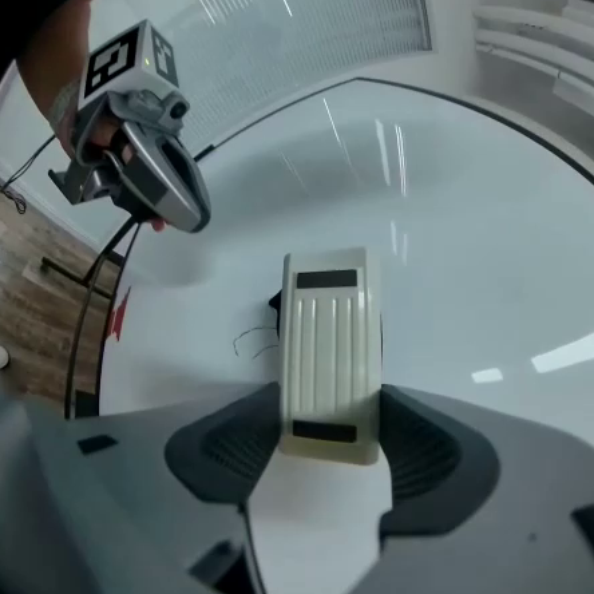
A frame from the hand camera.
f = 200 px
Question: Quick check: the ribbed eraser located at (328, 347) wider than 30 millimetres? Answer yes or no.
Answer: Yes.

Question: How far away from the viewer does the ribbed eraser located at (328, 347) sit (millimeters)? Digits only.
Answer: 90

